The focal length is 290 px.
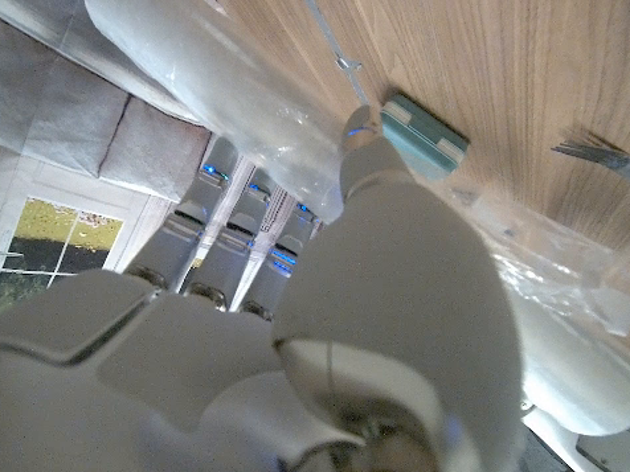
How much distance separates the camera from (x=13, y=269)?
1.580 ft

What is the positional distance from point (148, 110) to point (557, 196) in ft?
2.051

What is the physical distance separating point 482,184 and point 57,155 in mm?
669

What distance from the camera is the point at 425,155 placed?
1.268 ft

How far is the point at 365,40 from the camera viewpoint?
0.345m

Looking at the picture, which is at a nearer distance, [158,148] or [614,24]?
[614,24]

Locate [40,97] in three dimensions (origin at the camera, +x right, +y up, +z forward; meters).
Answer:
(-0.413, 0.192, 0.426)

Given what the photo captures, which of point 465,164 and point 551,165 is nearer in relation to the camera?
point 551,165

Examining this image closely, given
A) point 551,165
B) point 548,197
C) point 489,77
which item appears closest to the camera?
point 489,77

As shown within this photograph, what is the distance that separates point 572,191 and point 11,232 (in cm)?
78.8

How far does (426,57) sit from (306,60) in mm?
258

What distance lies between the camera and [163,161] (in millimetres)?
576

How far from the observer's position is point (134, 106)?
0.501 meters

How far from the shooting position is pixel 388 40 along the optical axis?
31.9cm

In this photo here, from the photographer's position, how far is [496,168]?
15.59 inches

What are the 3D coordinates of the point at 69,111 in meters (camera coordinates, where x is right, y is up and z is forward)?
(-0.386, 0.180, 0.447)

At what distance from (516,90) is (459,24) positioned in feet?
0.240

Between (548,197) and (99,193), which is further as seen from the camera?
(99,193)

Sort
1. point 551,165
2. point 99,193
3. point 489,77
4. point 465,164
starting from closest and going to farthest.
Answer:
point 489,77
point 551,165
point 465,164
point 99,193

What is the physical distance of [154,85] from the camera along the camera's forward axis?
506 millimetres

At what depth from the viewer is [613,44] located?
0.621ft

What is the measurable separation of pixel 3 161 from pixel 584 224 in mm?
798

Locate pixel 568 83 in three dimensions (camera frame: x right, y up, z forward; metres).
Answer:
(0.186, 0.103, 0.230)
